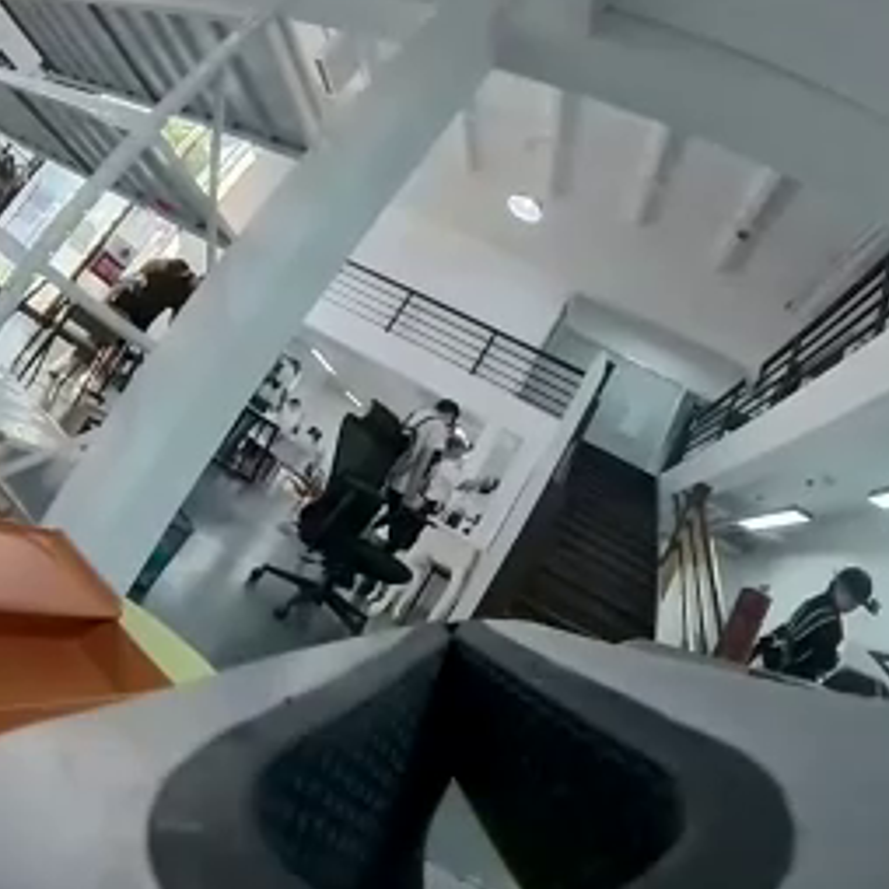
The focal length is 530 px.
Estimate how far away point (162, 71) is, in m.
1.795
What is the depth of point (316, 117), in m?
1.686
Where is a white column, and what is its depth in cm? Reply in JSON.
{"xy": [197, 379], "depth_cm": 138.1}
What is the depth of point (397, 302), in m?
8.212
